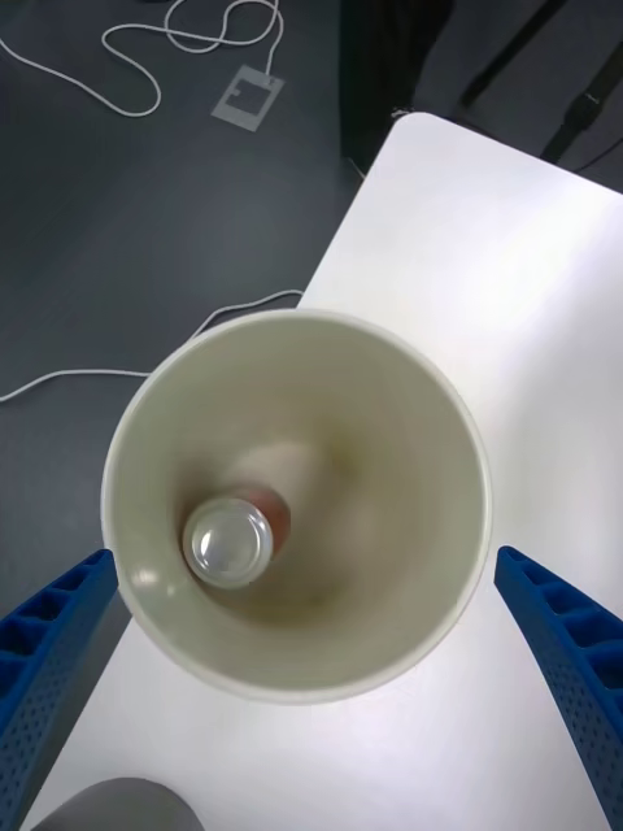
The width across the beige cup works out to 202 millimetres.
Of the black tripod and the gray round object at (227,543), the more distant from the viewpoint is the black tripod.
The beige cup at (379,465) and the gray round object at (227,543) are 154 millimetres apart.
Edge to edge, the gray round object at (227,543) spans 55 millimetres.
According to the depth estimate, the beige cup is 420 millimetres from the camera.
